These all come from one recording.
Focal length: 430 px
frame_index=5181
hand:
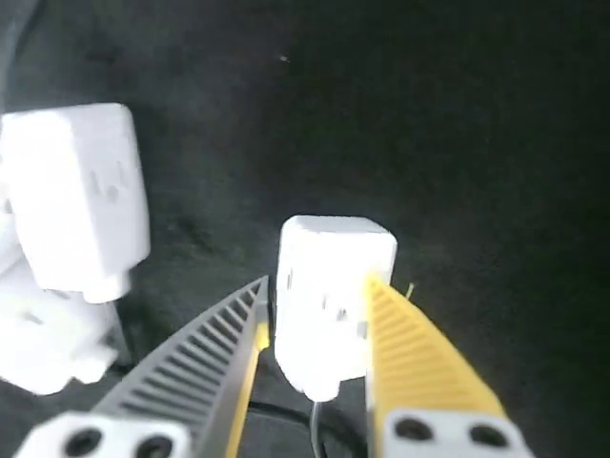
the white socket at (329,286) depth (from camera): 11.3 centimeters.
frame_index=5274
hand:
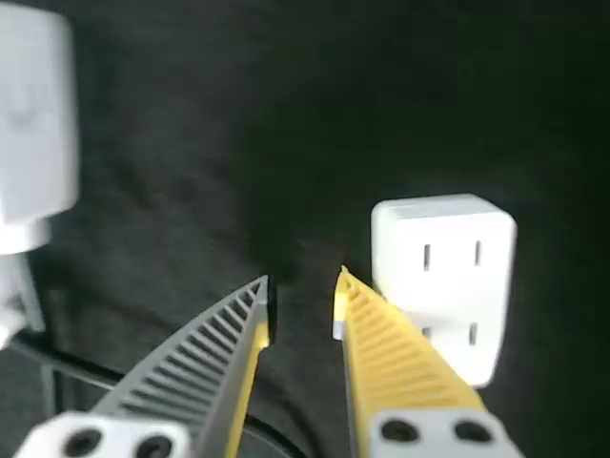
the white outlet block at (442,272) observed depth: 10.7 centimeters.
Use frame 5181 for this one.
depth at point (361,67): 10.5 centimeters.
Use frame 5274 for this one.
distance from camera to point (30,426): 15.6 centimeters.
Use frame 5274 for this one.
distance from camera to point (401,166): 11.7 centimeters.
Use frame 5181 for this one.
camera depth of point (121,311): 13.6 centimeters.
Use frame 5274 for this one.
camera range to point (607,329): 12.8 centimeters.
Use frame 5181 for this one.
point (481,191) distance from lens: 11.7 centimeters.
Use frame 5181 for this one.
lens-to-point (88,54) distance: 10.5 centimeters.
